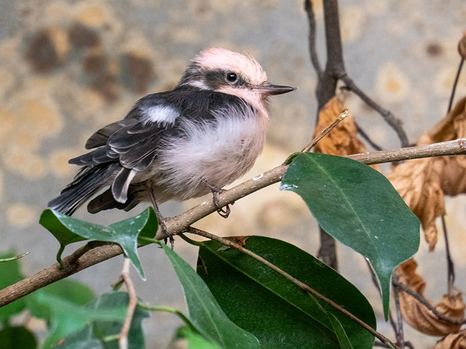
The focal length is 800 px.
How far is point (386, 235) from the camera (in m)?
0.27
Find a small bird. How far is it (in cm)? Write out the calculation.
Pixel: (177, 139)
Edges: (59, 211), (287, 86)
Span in pixels = √((287 − 59)² + (211 − 86)²) = 260 px
Physical span ≈ 12.7 cm
Distance = focal length × physical span / span in pixels = 800 × 12.7 / 260 = 39.1 cm
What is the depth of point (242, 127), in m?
0.40
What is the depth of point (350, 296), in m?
0.31
